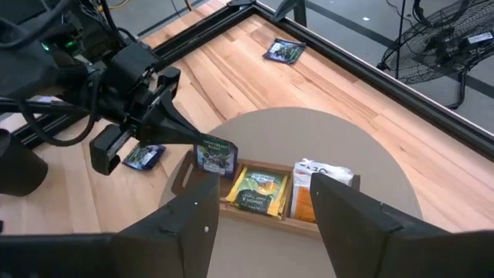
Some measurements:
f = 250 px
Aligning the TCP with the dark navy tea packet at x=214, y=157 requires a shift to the left.
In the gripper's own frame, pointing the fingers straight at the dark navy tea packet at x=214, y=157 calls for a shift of 5.3cm to the left and 8.8cm down.
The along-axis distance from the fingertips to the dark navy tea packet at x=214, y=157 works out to 22.1cm.
